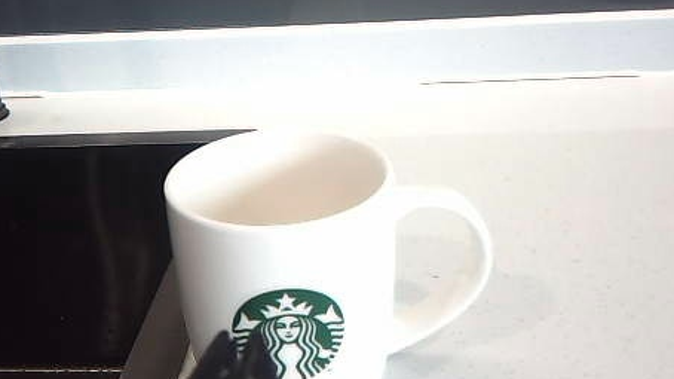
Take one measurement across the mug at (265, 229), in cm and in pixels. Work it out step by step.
True span ≈ 12.7 cm
Edges: (177, 164), (416, 340)
Span in the image = √((416 - 177)² + (340 - 164)²) = 297 px
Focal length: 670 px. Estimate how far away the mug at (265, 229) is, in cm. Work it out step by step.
Depth = focal length · true span / span in the image = 670 · 12.7 / 297 = 28.6 cm
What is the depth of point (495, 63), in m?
0.605
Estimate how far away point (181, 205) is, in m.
0.236
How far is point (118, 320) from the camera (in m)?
0.555
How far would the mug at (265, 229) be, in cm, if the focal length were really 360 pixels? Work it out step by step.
Depth = focal length · true span / span in the image = 360 · 12.7 / 297 = 15.4 cm
